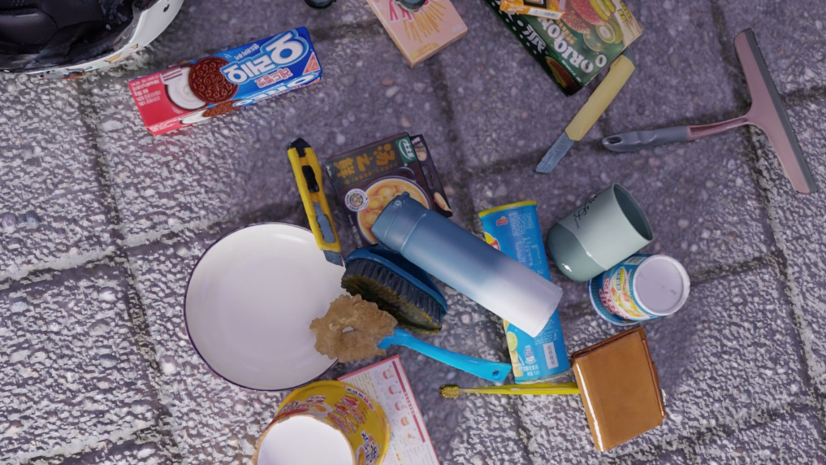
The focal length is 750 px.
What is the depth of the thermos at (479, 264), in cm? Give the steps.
Edges: (380, 212), (551, 316)
Actual size across the line of sight ≈ 22.2 cm
Size in pixels = √((551 − 380)² + (316 − 212)²) = 200 px
Depth = focal length × actual size / size in pixels = 750 × 22.2 / 200 = 83.2 cm
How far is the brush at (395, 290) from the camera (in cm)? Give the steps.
Edges: (347, 256), (443, 317)
Actual size across the line of sight ≈ 13.1 cm
Size in pixels = √((443 − 347)² + (317 − 256)²) = 114 px
Depth = focal length × actual size / size in pixels = 750 × 13.1 / 114 = 86.2 cm
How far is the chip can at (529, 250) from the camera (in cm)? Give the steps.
Edges: (506, 204), (543, 381)
Actual size across the line of sight ≈ 21.7 cm
Size in pixels = √((543 − 506)² + (381 − 204)²) = 181 px
Depth = focal length × actual size / size in pixels = 750 × 21.7 / 181 = 89.9 cm
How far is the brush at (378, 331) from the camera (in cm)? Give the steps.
Edges: (329, 304), (500, 382)
Actual size across the line of sight ≈ 21.4 cm
Size in pixels = √((500 − 329)² + (382 − 304)²) = 188 px
Depth = focal length × actual size / size in pixels = 750 × 21.4 / 188 = 85.4 cm
